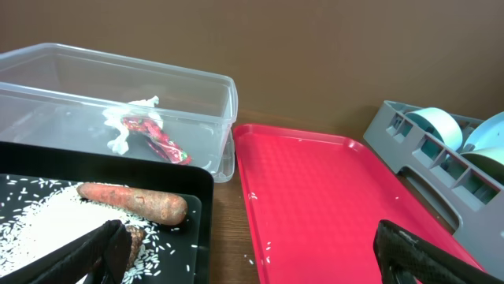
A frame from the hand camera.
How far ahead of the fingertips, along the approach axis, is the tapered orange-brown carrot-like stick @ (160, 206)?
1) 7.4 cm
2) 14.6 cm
2
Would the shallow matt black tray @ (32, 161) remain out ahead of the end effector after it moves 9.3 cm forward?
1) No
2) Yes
2
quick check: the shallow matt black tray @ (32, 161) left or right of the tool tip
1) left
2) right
1
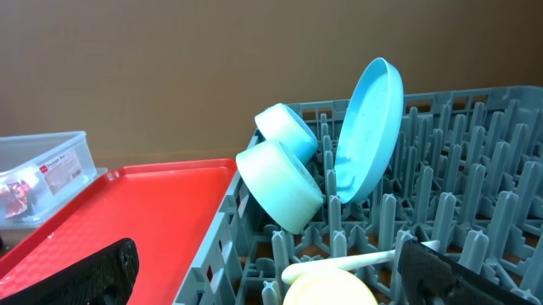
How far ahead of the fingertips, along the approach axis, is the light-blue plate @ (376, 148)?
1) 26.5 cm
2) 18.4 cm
2
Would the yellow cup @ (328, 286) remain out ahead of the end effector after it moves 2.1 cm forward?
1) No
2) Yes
2
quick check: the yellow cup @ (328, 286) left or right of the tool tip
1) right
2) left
1
